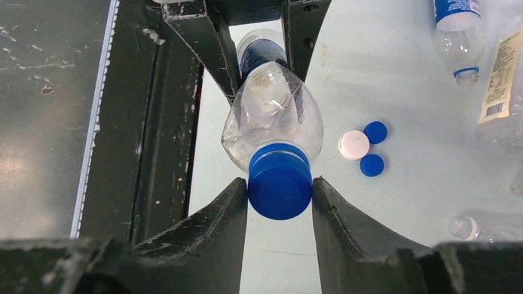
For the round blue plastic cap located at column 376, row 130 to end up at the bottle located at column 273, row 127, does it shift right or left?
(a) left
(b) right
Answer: a
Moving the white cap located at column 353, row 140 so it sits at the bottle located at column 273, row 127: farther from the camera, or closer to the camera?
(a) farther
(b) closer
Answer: b
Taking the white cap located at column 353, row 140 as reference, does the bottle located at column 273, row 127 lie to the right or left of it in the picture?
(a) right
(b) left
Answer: b
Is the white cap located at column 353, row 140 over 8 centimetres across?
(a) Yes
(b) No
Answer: b
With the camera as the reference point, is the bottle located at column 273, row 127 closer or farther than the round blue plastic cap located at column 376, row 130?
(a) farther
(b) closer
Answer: b
